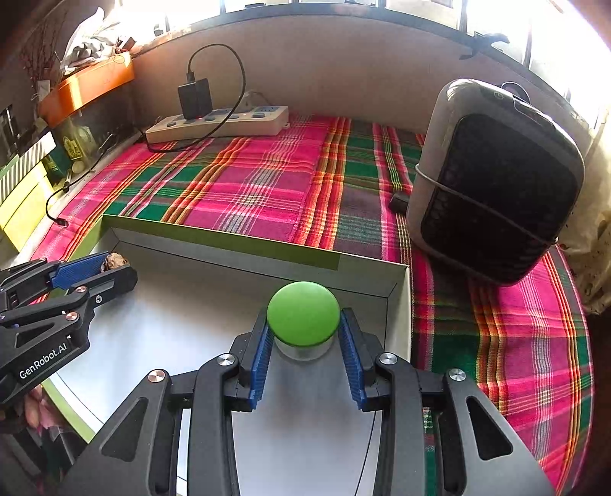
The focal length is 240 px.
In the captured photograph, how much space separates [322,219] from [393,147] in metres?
0.19

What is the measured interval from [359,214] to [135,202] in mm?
242

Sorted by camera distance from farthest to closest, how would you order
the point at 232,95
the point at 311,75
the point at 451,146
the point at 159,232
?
the point at 232,95, the point at 311,75, the point at 159,232, the point at 451,146

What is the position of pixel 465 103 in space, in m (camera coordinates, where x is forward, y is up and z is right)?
(0.084, 0.083, 0.088)

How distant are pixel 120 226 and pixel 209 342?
0.13 m

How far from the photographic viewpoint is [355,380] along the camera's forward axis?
0.07m

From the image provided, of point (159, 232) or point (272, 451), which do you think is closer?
point (272, 451)

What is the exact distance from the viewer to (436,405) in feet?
0.20

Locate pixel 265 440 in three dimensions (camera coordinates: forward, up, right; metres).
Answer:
(0.092, -0.094, -0.020)

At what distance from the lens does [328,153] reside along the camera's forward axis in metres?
0.27

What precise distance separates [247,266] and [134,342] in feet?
0.32

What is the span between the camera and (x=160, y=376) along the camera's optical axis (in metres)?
0.06

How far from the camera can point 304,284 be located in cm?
11.3

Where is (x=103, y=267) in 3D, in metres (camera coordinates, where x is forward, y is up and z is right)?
(0.122, -0.008, -0.143)

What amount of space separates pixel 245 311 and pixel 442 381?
113mm

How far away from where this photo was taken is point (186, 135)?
309 millimetres

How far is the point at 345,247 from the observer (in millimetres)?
173

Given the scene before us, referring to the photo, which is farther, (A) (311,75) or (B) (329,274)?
(A) (311,75)

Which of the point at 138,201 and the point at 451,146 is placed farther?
the point at 138,201

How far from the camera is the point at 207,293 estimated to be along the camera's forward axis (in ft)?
0.48

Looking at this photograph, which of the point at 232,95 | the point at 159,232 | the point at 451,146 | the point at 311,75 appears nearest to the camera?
the point at 451,146

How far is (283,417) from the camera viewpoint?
101 millimetres

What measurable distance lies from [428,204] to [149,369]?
0.675ft
